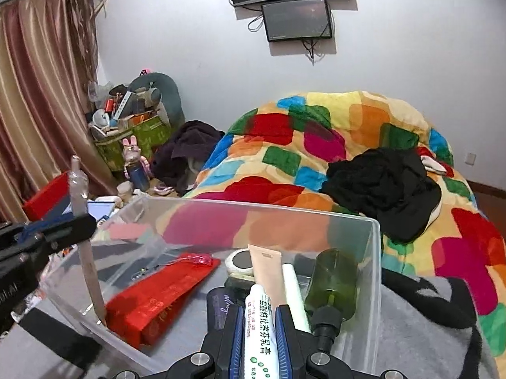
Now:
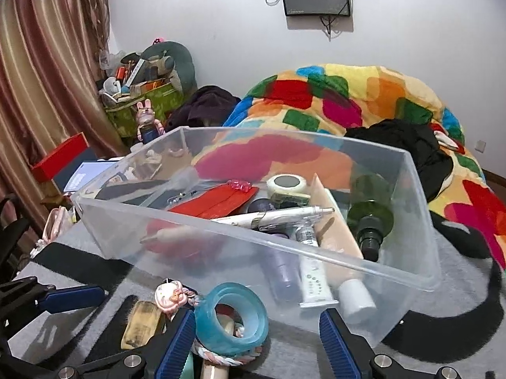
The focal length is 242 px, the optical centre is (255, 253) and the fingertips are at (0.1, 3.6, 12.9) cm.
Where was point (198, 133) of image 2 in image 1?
[161, 203]
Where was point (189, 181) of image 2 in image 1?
[157, 249]
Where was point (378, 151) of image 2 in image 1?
[343, 223]
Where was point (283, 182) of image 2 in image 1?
[240, 261]
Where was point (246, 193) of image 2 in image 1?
[207, 266]
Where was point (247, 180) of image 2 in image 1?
[209, 251]
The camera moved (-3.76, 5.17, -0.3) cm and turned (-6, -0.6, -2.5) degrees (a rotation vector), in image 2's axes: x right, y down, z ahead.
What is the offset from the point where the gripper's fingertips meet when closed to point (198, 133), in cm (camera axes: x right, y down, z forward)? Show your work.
In image 1: (161, 203)
Lens distortion: too large to triangulate
Estimated depth ≈ 25.0 cm
Right of the camera ≈ -6.5 cm
Down from the camera ≈ -13.8 cm
From the fingertips = (right, down, depth) - fingertips = (-6.5, -13.8, 25.0) - (0.1, 3.6, 12.9) = (-6.6, -17.4, 12.1) cm
Between the fingers? no
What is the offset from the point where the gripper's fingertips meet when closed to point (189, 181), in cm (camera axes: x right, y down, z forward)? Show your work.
In image 1: (157, 249)
Lens distortion: too large to triangulate
Estimated depth ≈ 28.9 cm
Right of the camera ≈ -8.4 cm
Down from the camera ≈ -9.2 cm
From the fingertips = (right, down, depth) - fingertips = (-8.4, -9.2, 28.9) - (0.1, 3.6, 12.9) = (-8.5, -12.8, 16.0) cm
Between the fingers? no
